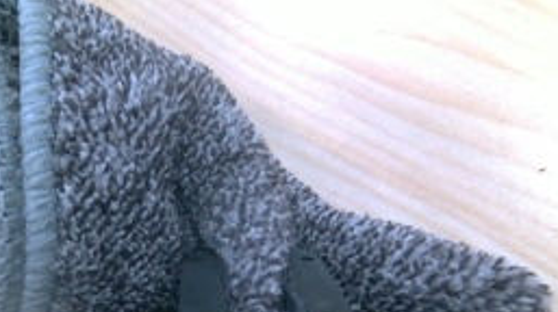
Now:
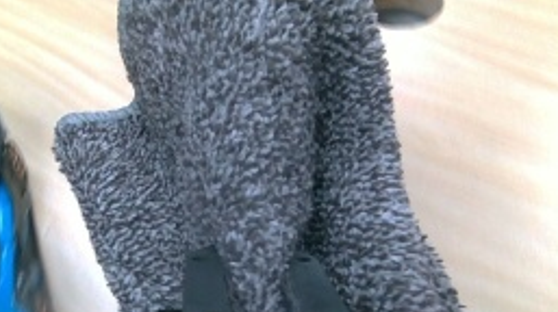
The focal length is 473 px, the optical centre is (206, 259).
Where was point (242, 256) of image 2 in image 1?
moved
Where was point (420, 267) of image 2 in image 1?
moved
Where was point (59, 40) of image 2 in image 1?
out of view
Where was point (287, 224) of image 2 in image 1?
moved
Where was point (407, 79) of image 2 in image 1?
out of view
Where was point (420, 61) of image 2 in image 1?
out of view
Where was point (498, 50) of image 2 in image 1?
out of view
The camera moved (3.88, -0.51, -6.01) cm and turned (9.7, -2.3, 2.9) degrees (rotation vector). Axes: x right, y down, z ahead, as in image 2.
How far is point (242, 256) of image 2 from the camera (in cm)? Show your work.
Match in image 1: it moved, so can't triangulate
Estimated depth ≈ 8.1 cm
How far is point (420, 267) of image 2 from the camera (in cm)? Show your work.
Match in image 1: it moved, so can't triangulate
Estimated depth ≈ 7.8 cm
